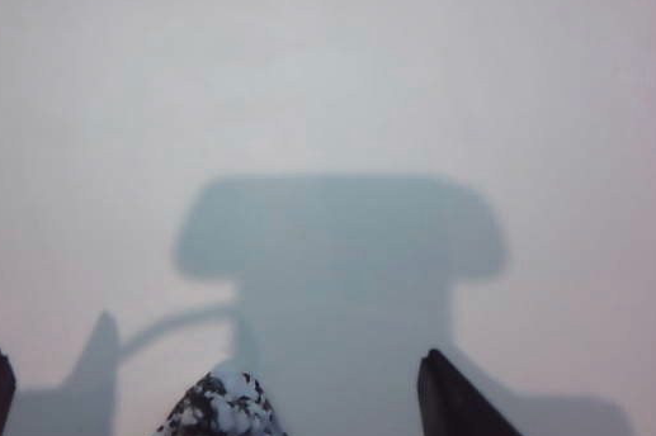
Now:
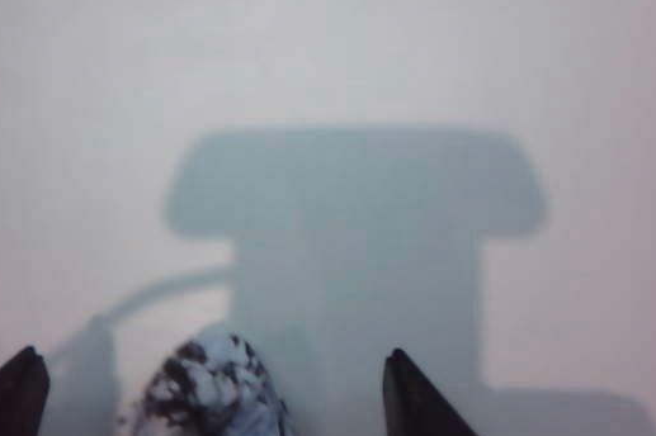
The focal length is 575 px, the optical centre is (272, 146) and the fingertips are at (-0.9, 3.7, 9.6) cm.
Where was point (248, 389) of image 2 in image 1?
[258, 421]
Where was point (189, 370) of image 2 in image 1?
[212, 400]
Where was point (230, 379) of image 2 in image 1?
[244, 411]
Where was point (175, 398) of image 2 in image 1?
[199, 424]
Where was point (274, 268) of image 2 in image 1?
[272, 308]
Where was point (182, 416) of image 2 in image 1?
out of view
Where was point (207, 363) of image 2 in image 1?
[226, 395]
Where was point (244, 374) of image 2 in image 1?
[255, 408]
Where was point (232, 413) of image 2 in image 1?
out of view
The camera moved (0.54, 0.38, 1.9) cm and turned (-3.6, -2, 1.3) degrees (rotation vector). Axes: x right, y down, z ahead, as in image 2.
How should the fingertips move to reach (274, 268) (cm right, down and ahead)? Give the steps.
In image 1: (272, 308)
Lens distortion: small
Without the rotation = (272, 308) rotated by (3.6, 2, -1.3) degrees = (295, 269)
Shift in x = 295 - 274 = 21 px
Pixels from centre = 295 - 272 = 23 px
Depth = (focal length × move right - pixels from centre × move ahead) / shift = (575 × 0.54 - 23 × 1.9) / 21 = (310.5 - 43.7) / 21 = 266.8 / 21 = 12.7 cm
Right of the camera = (x - centre x) × depth / focal length = (274 - 272) × 12.7 / 575 = 0.0 cm
Down from the camera = (y - centre y) × depth / focal length = (268 - 146) × 12.7 / 575 = 2.7 cm
Offset = (right, down, depth) - fingertips = (0.0, 2.7, 12.7) - (-0.9, 3.7, 9.6) = (0.9, -1.0, 3.1) cm
Between the fingers? no
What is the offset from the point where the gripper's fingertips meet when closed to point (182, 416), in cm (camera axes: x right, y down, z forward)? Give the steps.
In image 1: out of view, so can't triangulate
Depth ≈ 10.1 cm
Right of the camera = (x - centre x) × depth / focal length = (182 - 272) × 10.1 / 575 = -1.6 cm
Down from the camera = (y - centre y) × depth / focal length = (416 - 146) × 10.1 / 575 = 4.7 cm
Offset = (right, down, depth) - fingertips = (-1.6, 4.7, 10.1) - (-0.9, 3.7, 9.6) = (-0.7, 1.0, 0.5) cm
Between the fingers? maybe
